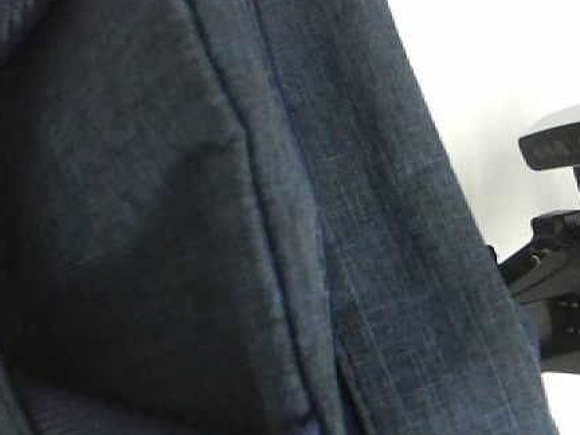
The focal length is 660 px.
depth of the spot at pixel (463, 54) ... 54.7 cm
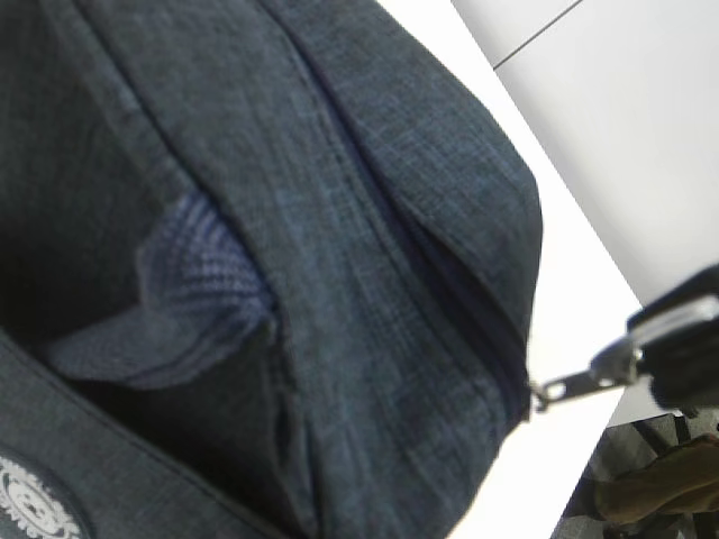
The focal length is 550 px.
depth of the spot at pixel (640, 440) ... 126.0 cm
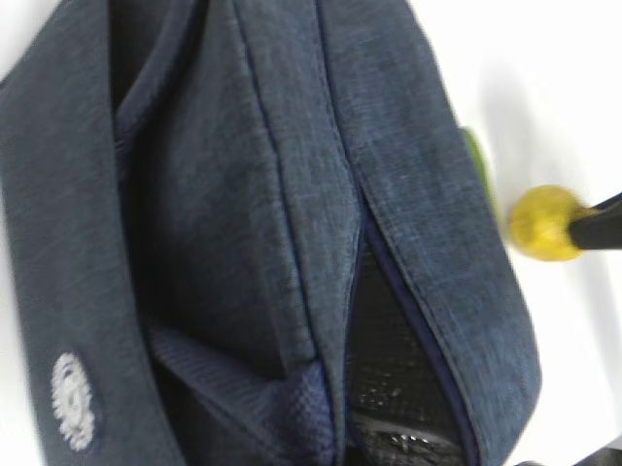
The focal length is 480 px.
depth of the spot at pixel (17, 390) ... 27.9 cm
